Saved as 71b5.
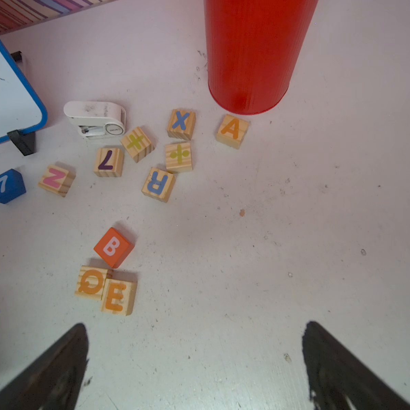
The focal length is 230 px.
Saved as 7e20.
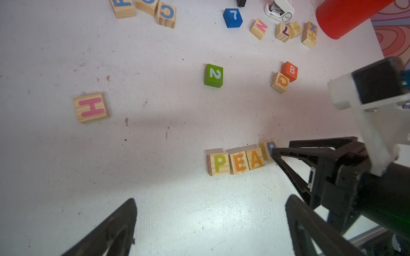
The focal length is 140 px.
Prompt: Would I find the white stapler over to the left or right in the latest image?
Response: right

